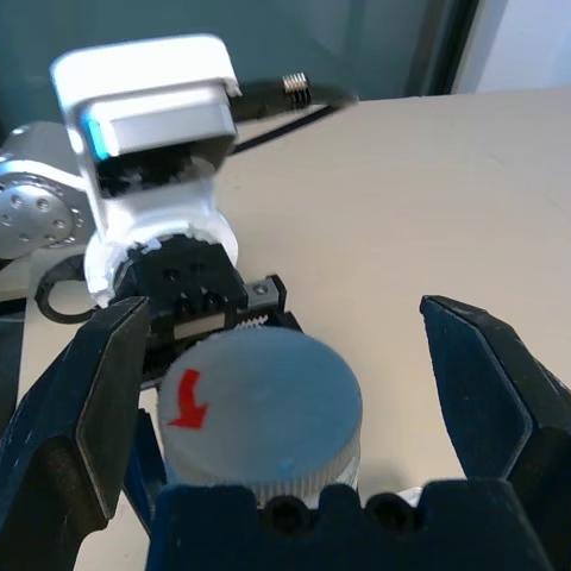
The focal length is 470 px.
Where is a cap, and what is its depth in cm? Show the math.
Pixel: (263, 411)
Edges: (158, 414), (362, 414)
Span in pixels = 362 - 158 = 204 px
True span ≈ 5.3 cm
Distance = focal length × true span / span in pixels = 470 × 5.3 / 204 = 12.2 cm
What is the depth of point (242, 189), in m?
0.60
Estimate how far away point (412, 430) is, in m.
0.34
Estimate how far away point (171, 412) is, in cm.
12.5
